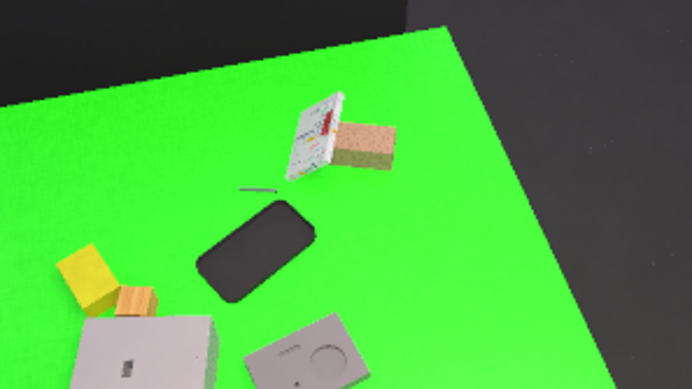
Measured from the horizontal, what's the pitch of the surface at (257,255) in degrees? Roughly 0°
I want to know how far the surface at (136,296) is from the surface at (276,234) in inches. Roughly 8.0 inches
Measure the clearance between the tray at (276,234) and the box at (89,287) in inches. Roughly 3.8 inches
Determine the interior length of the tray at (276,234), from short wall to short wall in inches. Roughly 6.0 inches
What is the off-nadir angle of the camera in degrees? Roughly 35°
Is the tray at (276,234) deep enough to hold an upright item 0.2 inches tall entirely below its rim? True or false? True
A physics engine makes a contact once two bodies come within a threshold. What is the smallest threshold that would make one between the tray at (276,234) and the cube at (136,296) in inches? Roughly 2.4 inches
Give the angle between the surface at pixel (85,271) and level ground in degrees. Roughly 0°
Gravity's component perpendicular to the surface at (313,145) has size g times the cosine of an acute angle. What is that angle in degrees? Roughly 43°
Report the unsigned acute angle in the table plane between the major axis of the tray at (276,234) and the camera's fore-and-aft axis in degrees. Roughly 49°
